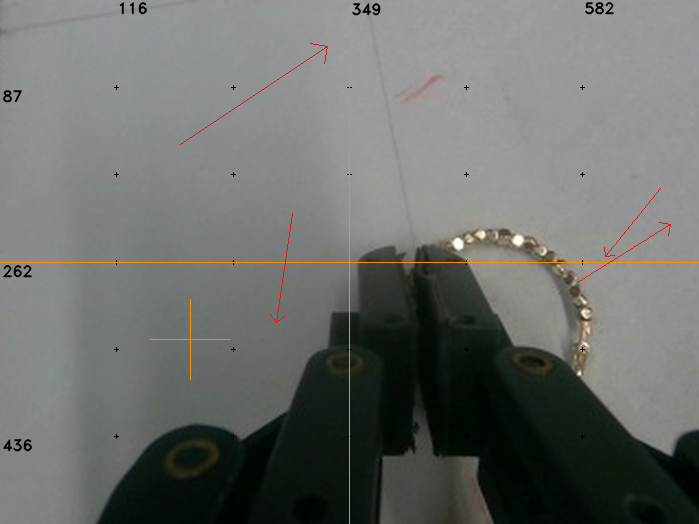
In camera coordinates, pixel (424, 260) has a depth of 9.7 centimetres.
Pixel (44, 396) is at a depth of 11.3 centimetres.
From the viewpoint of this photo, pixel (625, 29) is 12.5 centimetres away.
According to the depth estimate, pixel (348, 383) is 6.6 centimetres from the camera.
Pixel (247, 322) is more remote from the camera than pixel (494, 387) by 4.5 centimetres.
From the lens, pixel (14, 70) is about 13.5 centimetres away.
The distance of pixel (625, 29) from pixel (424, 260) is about 9.1 centimetres.
